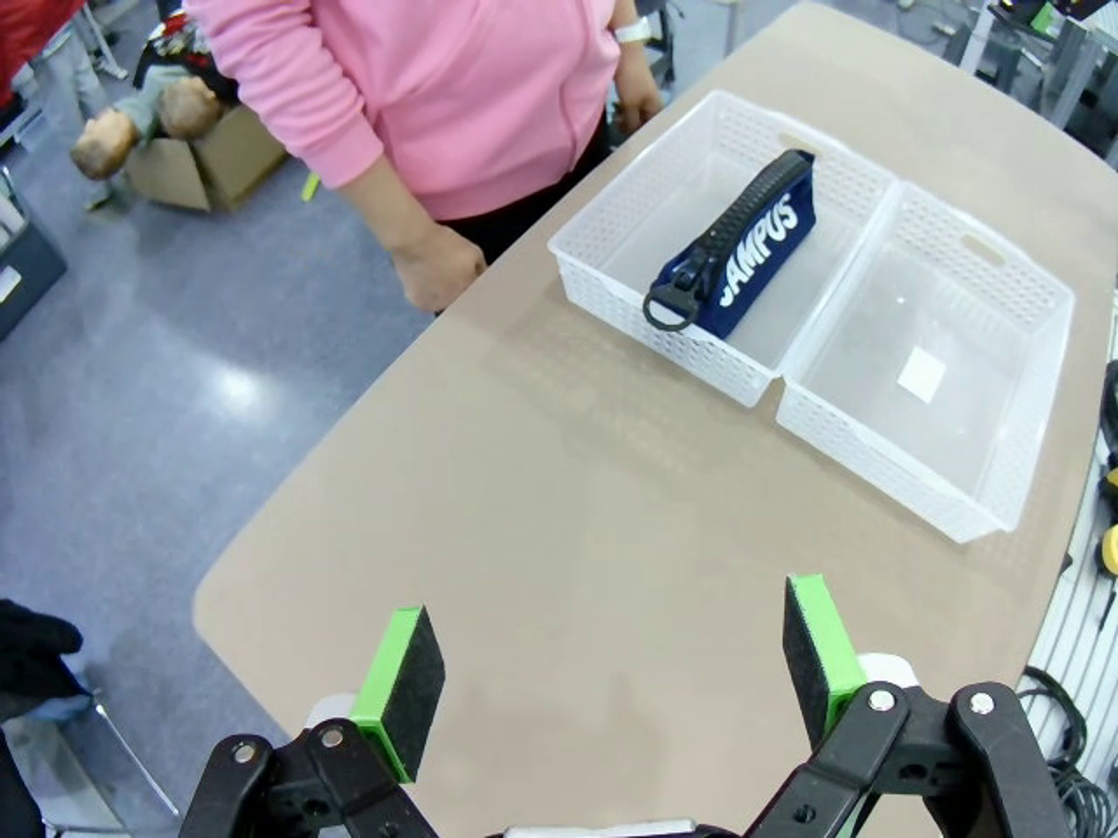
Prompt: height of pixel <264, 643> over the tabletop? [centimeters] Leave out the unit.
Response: 0.0

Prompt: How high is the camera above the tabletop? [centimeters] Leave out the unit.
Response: 46.1

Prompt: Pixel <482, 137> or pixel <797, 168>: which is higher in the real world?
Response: pixel <797, 168>

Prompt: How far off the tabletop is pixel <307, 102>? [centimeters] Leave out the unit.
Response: 16.0

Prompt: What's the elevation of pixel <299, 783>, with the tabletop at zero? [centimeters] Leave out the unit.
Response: 36.4

